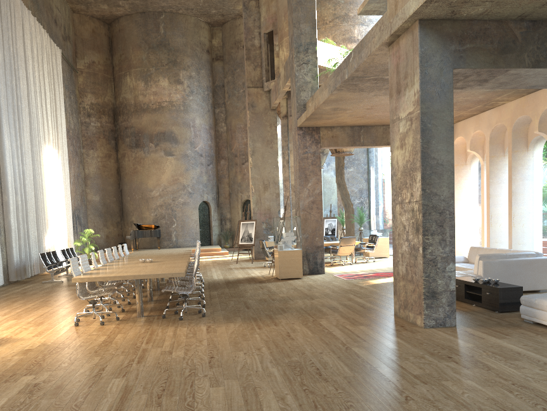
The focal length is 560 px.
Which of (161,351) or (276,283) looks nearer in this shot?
(161,351)

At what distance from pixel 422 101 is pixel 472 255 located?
20.1 feet

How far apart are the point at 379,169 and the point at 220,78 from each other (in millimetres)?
10189

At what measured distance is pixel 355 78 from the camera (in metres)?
9.97

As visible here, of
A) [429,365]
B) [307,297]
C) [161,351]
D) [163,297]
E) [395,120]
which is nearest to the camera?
[429,365]

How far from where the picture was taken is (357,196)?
2154 centimetres

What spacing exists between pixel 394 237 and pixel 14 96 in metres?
13.3

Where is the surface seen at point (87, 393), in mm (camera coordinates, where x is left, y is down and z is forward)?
(1656, 1663, 4801)

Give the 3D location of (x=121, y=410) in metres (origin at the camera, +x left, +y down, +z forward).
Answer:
(1.22, 1.63, 4.30)

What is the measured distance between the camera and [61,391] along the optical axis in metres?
4.91

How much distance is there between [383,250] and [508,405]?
15.6 metres

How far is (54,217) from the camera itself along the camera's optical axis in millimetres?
20307

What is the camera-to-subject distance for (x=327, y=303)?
9509 millimetres

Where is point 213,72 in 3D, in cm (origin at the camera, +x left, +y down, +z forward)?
(309, -682, 2995)

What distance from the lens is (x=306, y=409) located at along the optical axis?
4.14m

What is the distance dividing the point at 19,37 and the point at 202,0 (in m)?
10.6

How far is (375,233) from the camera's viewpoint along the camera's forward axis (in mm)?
29532

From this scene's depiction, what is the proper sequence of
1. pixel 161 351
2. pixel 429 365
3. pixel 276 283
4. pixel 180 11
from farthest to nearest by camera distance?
pixel 180 11, pixel 276 283, pixel 161 351, pixel 429 365

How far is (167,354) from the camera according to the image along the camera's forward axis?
6192mm

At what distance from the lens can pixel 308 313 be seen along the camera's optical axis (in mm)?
8600

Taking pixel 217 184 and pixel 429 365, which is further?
pixel 217 184

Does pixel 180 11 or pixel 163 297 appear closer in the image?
pixel 163 297

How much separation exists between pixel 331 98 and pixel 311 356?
6.81m
